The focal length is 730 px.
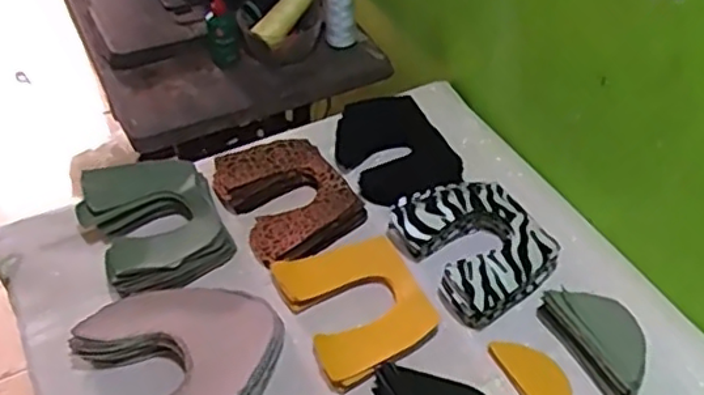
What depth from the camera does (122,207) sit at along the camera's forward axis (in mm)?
821

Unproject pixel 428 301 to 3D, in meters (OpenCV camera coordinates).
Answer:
(0.077, 0.104, 0.735)

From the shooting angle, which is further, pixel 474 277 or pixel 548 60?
pixel 548 60

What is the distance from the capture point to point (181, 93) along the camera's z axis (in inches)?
41.13

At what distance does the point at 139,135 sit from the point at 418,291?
501 millimetres

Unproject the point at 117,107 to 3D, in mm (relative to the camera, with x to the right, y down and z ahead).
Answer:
(-336, -128, 1051)

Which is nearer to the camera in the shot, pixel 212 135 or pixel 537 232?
pixel 537 232

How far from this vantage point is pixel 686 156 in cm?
69.4

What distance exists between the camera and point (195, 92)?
1048mm

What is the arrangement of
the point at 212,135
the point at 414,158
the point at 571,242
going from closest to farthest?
the point at 571,242 < the point at 414,158 < the point at 212,135

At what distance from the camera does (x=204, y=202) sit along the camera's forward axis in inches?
32.27

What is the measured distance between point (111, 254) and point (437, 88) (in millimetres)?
491

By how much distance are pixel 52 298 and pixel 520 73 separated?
0.60 meters

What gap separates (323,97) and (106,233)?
0.39m

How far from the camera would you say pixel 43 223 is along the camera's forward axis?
0.86 meters

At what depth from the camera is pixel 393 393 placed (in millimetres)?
661

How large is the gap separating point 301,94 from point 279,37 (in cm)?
10.4

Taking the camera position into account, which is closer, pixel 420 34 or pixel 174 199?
pixel 174 199

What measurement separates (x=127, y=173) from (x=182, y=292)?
170mm

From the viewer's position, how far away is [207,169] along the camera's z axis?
0.90 m

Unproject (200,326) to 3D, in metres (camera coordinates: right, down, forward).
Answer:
(-0.144, 0.122, 0.697)

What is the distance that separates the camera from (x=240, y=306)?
28.01 inches

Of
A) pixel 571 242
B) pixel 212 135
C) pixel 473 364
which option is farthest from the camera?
pixel 212 135
